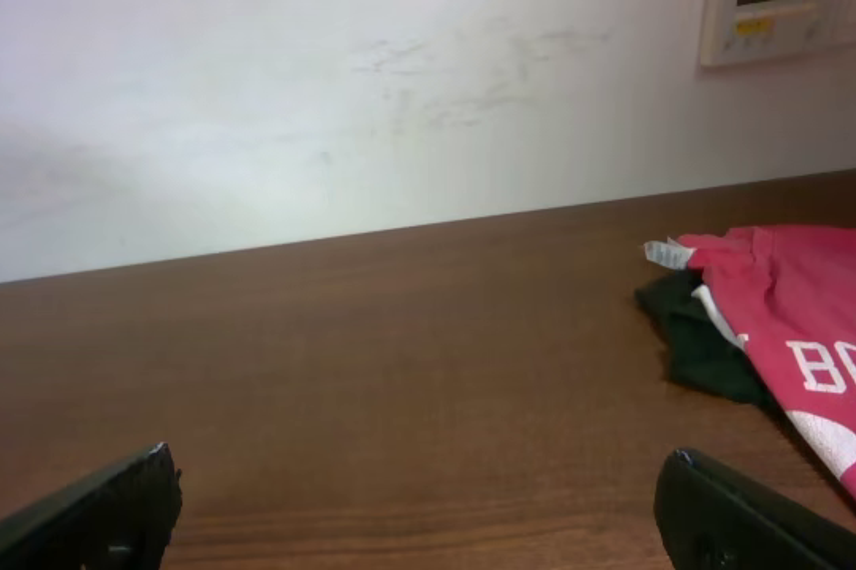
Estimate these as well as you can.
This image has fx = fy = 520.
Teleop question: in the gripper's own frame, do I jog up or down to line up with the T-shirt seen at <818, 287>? To aim directly at the T-shirt seen at <818, 287>, the end effector must shift, in its own frame, down.
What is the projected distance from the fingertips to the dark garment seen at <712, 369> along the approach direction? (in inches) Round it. 8 inches in the pointing direction.
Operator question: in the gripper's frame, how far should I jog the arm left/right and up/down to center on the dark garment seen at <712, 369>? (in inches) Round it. The gripper should go 8 inches to the right and 5 inches down.
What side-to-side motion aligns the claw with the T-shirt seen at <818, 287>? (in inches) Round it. Maybe 12 inches to the right.
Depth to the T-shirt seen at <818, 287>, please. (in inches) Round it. Looks like 15 inches.
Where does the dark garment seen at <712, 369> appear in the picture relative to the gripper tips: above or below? In the picture, the dark garment seen at <712, 369> is above the gripper tips.
